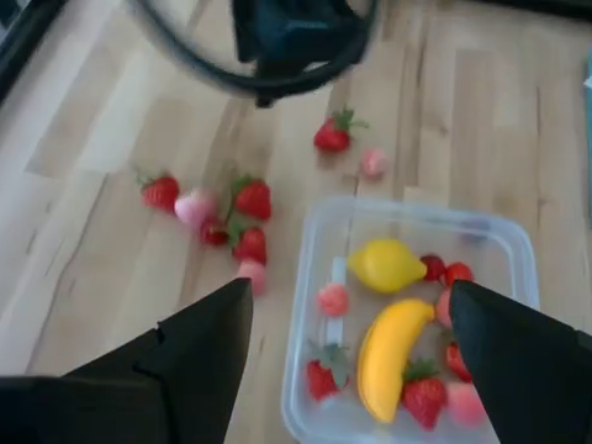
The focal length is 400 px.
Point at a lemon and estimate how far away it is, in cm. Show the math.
Pixel: (385, 265)
Opposite edges: (365, 245), (406, 286)
Size in pixels = √((406 - 365)² + (286 - 245)²) = 58 px
Real size ≈ 4.6 cm
Depth = focal length · real size / size in pixels = 400 · 4.6 / 58 = 31.7 cm
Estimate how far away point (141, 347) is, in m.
0.067
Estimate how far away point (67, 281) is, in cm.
32.8
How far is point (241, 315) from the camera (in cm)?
9.2
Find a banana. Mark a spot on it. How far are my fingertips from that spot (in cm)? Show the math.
Where the fingertips would meet: at (353, 295), depth ≈ 11.0 cm
Banana: at (402, 320), depth ≈ 30.3 cm
Ahead = object depth - fingertip depth = 30.3 - 11.0 = 19.3 cm
Right of the fingertips ≈ 5.5 cm
Down from the fingertips ≈ 5.2 cm
Straight-line distance = √(ahead² + right² + down²) = √(19.3² + 5.5² + 5.2²) = 20.7 cm
